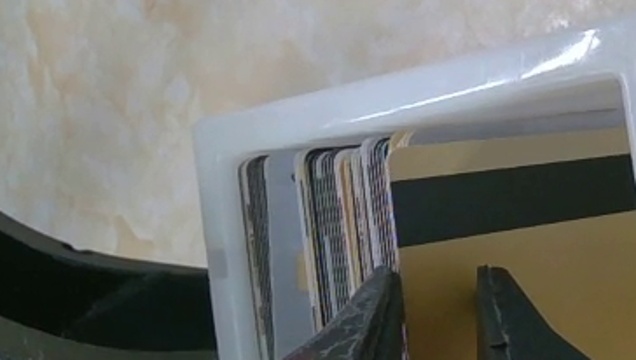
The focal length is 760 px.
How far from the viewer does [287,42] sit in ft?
0.921

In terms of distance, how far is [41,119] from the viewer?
15.91 inches

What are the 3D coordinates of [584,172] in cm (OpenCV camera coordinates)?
(5.2, -0.2, 14.1)

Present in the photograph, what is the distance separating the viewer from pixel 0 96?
1.417 feet

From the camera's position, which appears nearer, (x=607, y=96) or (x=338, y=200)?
(x=607, y=96)

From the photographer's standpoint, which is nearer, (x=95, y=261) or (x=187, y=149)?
(x=95, y=261)

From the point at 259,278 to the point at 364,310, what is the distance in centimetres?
6.9

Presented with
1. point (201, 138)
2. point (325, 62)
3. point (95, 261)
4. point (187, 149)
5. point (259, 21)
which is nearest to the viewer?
point (201, 138)

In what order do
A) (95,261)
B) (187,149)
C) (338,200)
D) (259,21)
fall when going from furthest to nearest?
(187,149) > (259,21) > (95,261) > (338,200)

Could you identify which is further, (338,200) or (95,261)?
(95,261)

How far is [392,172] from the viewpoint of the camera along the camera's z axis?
141 mm

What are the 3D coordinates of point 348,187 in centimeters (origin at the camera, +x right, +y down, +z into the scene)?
(0.7, 0.2, 16.2)

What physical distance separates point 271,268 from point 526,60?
0.080 meters

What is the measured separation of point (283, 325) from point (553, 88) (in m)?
0.086

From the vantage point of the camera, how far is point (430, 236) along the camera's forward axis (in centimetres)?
14.0

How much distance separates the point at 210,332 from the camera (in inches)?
10.18

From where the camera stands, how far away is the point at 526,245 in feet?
0.459

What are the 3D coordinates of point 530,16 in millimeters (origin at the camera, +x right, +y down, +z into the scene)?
(61, -47, 211)

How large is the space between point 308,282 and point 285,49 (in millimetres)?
131

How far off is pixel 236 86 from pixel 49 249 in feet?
0.313

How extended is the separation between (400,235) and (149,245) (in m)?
0.225

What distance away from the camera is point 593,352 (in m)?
0.140

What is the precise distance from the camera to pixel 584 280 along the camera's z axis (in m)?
0.140
